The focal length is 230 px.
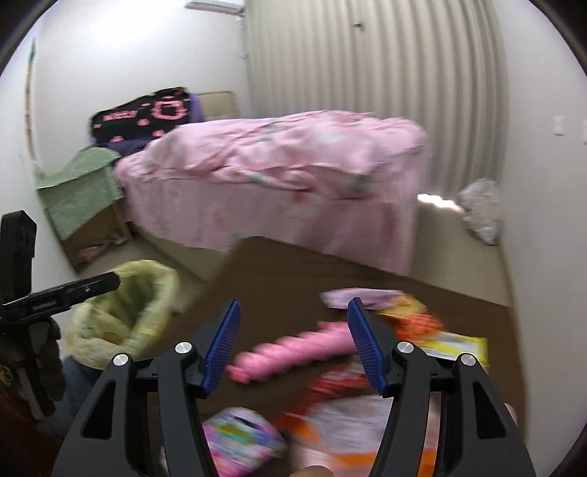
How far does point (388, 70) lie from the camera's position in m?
1.443

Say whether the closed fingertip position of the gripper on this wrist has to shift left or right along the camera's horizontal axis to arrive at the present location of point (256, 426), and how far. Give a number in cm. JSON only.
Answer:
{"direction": "left", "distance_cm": 3.7}

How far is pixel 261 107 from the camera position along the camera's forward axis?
237.3 centimetres

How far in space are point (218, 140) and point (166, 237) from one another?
706mm

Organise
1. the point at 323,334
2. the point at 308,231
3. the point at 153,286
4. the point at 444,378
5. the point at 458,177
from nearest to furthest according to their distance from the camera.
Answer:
the point at 444,378 < the point at 323,334 < the point at 153,286 < the point at 308,231 < the point at 458,177

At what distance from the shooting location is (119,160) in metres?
1.168

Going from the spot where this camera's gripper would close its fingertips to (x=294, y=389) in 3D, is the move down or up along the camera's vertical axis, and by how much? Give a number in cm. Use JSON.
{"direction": "down", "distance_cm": 11.5}

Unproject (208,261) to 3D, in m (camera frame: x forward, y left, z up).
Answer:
(0.878, 0.350, -0.061)

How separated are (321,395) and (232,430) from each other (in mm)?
94

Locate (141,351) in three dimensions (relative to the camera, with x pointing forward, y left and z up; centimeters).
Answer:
(22.7, 20.2, -13.8)

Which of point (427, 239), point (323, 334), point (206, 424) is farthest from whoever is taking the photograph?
point (427, 239)

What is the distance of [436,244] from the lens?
48.84 inches

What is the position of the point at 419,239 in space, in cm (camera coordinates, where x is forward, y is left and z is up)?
(129.2, -80.1, 4.5)

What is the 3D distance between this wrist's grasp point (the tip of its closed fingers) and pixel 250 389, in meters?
0.146

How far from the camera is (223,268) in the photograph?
0.371 m

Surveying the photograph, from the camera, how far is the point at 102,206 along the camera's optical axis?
3.782 ft

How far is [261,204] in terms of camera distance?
0.538m

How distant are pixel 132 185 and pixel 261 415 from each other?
146.5cm

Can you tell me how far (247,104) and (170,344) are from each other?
2.890 meters

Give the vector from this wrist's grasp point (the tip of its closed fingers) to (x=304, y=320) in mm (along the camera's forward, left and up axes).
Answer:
(157, -13, -60)

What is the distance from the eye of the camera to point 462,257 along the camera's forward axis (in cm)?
111.3

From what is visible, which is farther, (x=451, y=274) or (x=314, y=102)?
(x=314, y=102)

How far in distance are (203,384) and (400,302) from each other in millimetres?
281

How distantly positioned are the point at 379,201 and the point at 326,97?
2098 millimetres

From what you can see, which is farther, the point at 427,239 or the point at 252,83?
the point at 252,83

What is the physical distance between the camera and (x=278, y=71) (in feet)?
6.564

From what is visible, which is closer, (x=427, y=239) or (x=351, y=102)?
(x=427, y=239)
